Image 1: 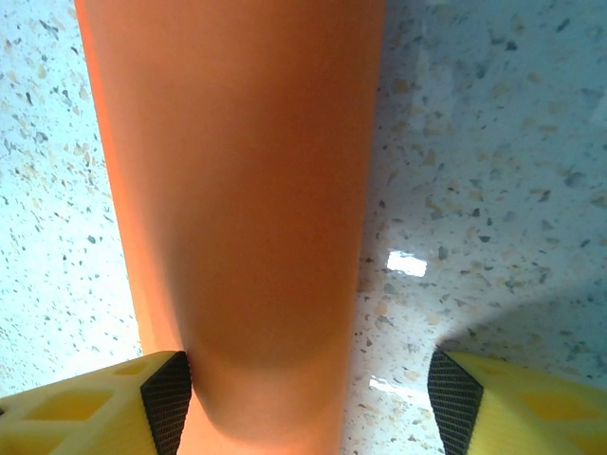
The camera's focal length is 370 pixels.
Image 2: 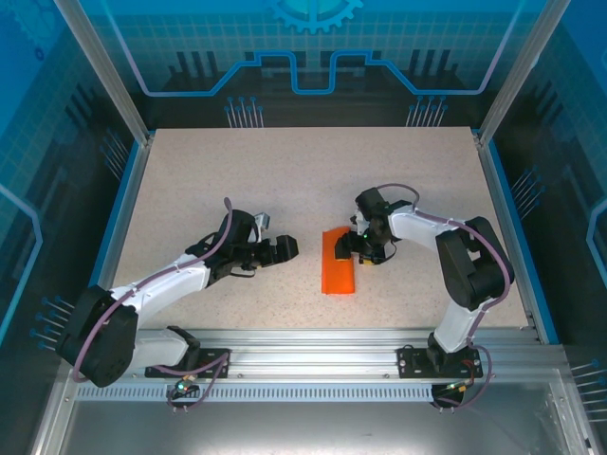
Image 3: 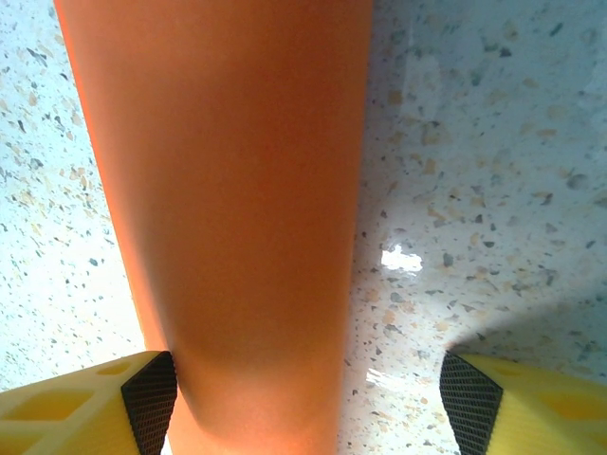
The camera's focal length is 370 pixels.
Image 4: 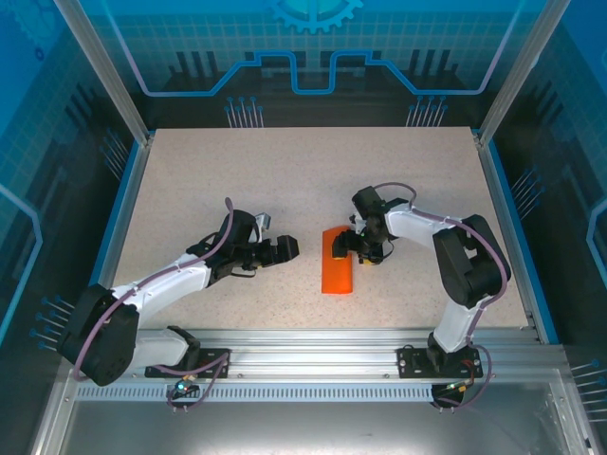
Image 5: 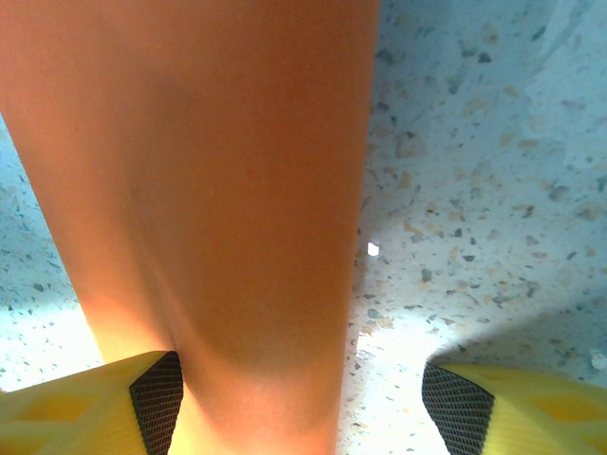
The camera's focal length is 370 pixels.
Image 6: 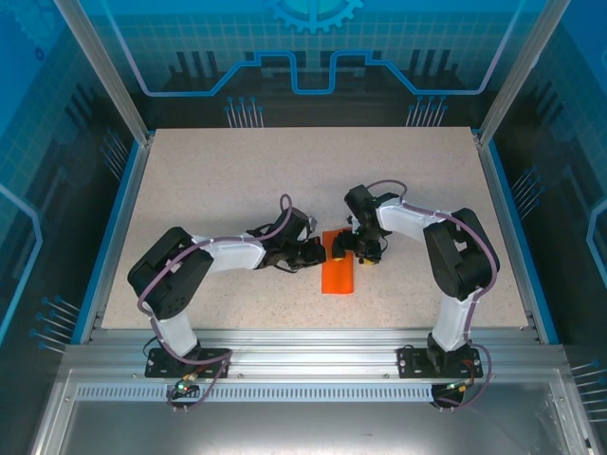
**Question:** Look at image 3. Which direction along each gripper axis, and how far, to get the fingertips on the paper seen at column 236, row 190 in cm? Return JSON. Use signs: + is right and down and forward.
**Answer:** {"right_cm": -1, "down_cm": -5, "forward_cm": 0}

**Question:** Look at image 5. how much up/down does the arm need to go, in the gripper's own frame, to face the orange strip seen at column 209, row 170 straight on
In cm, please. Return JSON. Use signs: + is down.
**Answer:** {"down_cm": -5}

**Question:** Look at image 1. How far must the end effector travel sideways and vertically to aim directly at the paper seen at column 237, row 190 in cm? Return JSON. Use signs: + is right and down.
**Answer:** {"right_cm": -1, "down_cm": -5}

